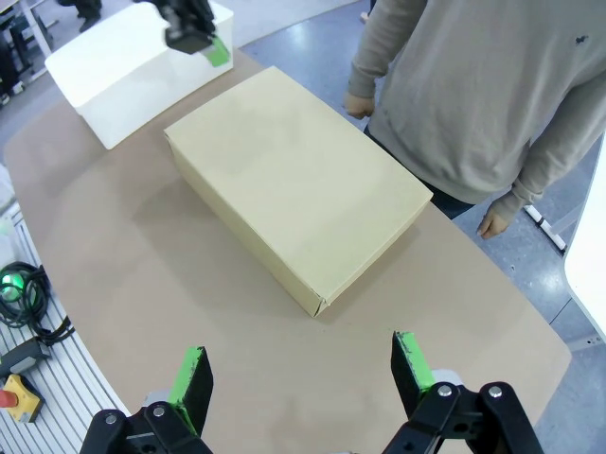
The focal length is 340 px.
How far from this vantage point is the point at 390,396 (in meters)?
0.45

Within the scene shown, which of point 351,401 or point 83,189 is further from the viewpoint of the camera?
point 83,189

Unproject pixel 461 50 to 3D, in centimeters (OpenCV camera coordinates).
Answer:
(26.9, -31.4, 47.7)

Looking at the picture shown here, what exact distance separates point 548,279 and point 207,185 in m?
1.78

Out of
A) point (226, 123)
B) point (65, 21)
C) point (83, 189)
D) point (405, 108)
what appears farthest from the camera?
point (65, 21)

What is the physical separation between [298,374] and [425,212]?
1.117 feet

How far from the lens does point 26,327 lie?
0.57 meters

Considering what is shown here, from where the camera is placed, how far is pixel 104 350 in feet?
1.50

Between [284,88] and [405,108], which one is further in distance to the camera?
[405,108]

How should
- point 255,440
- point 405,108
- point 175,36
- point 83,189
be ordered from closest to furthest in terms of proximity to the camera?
point 175,36, point 255,440, point 83,189, point 405,108

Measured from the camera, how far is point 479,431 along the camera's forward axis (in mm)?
85

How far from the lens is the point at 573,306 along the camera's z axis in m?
1.41

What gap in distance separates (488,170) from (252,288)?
20.16 inches

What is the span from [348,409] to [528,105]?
1.884ft

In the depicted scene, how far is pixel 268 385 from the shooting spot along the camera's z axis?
45.4 cm

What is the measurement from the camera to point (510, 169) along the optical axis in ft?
2.07

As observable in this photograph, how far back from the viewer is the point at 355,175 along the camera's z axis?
1.482ft

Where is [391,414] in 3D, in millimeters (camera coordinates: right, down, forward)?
(130, 256, 441)

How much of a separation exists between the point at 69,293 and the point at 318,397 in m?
0.44

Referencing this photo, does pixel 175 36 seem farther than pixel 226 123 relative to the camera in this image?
No

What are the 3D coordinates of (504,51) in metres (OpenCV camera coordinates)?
(0.324, -0.297, 0.427)

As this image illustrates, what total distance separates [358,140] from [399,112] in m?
0.26

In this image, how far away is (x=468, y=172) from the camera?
634 mm
